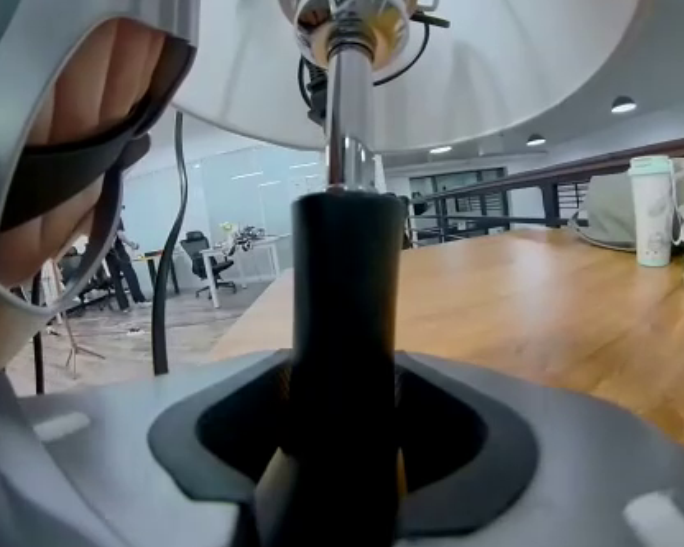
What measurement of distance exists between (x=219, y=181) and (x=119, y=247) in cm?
186.5

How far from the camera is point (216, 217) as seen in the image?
378.4 centimetres

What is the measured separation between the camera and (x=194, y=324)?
242.9 centimetres

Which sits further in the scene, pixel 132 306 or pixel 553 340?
pixel 132 306

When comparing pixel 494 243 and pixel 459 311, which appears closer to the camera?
pixel 459 311

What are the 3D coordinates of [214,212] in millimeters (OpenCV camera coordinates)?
(-2125, -956, 3772)

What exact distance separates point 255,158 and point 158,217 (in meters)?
1.98

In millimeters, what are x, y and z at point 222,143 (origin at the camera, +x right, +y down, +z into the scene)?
(-2037, -2125, 3570)

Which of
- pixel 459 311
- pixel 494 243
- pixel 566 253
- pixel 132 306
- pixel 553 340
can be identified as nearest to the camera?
pixel 553 340

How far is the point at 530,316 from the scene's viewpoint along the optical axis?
27.2cm

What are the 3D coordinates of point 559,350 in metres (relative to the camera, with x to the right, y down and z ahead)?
(0.210, 0.084, 0.197)

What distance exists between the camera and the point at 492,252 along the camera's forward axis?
0.61 m

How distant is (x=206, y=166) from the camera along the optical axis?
11.933 feet

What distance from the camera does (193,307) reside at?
9.707 feet

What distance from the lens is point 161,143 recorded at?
3445mm

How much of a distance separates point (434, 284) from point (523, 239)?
1.538ft

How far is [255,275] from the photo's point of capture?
11.736 feet

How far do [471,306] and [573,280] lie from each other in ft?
0.64

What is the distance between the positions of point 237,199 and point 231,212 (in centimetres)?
24.2

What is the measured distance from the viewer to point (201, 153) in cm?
359.1

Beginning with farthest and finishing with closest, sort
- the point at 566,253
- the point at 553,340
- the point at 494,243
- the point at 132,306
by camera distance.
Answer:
the point at 132,306, the point at 494,243, the point at 566,253, the point at 553,340

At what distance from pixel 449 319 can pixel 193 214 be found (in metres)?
4.50

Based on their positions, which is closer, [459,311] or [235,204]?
[459,311]
